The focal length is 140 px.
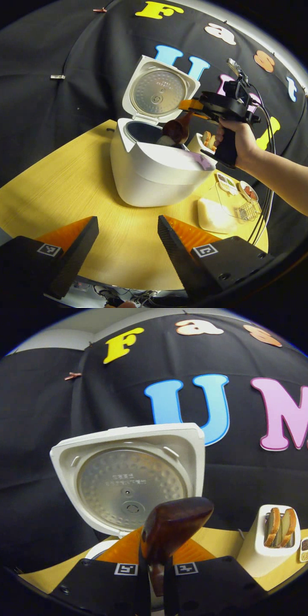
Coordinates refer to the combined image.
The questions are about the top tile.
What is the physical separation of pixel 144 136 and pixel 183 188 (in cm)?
23.5

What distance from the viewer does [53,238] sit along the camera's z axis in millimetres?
70

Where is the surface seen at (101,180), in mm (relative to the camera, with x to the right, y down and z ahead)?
(-153, 88, 372)

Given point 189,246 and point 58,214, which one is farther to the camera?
point 58,214

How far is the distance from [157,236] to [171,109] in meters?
0.477

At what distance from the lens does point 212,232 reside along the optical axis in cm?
36.1

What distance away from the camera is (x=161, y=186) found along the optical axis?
0.916 feet

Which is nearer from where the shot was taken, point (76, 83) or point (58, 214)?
point (58, 214)

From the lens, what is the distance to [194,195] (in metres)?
0.505

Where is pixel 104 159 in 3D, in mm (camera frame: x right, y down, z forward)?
(-173, 23, 457)

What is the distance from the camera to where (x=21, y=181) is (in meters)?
0.217

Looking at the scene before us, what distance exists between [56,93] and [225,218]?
41.64 inches

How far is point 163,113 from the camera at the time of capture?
500mm

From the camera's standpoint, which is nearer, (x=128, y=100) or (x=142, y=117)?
(x=128, y=100)

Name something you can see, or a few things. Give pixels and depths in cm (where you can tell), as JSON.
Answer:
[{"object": "open rice cooker", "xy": [151, 171], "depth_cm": 25.0}, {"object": "wooden table", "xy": [57, 188], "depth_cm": 27.2}, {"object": "wire rack", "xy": [245, 209]}, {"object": "white rice container", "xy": [213, 216], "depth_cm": 36.5}]

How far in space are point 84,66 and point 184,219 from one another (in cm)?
96.5

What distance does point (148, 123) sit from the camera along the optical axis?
0.479 metres

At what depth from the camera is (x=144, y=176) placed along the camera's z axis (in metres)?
0.258
